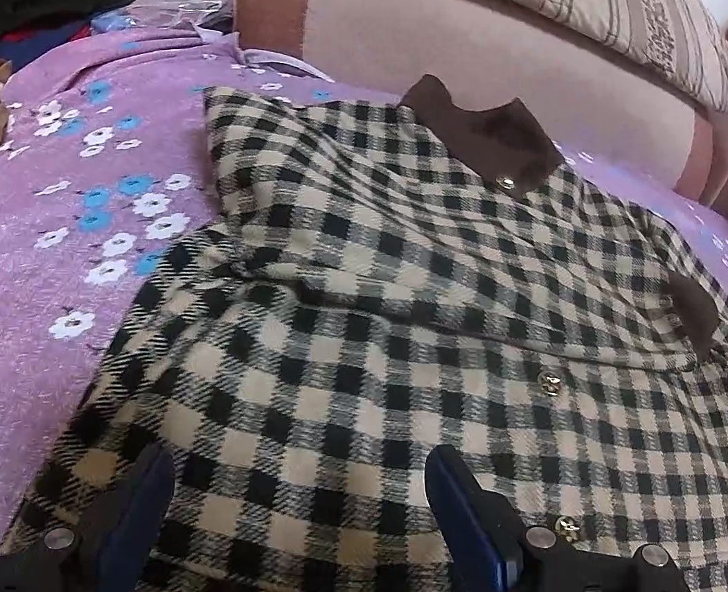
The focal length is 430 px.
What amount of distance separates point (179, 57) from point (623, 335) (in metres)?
0.512

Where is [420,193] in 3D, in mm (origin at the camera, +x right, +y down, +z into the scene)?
(43, -75, 308)

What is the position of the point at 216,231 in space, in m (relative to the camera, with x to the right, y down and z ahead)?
(-0.082, -0.038, 0.230)

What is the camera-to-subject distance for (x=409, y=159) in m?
0.336

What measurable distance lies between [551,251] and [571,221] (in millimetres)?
69

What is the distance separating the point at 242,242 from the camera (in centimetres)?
21.4

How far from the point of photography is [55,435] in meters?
0.136

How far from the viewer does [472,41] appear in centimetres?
47.5

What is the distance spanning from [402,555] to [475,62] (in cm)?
55.3

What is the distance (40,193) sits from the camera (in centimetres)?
23.3

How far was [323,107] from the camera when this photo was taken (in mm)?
333

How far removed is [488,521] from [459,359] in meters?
0.137

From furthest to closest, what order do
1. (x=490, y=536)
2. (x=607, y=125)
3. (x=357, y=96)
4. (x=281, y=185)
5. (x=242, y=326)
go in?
(x=607, y=125)
(x=357, y=96)
(x=281, y=185)
(x=242, y=326)
(x=490, y=536)

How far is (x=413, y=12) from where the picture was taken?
1.495 ft

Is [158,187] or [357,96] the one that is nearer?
[158,187]

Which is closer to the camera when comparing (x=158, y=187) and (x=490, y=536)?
(x=490, y=536)

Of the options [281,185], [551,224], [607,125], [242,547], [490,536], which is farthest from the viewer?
[607,125]

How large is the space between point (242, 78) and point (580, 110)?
0.461m

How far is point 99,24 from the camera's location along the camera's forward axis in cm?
44.0

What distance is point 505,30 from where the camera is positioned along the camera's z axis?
0.465 meters

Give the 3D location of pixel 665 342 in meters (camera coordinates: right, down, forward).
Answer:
(0.231, 0.027, 0.263)

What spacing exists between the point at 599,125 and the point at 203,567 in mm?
681
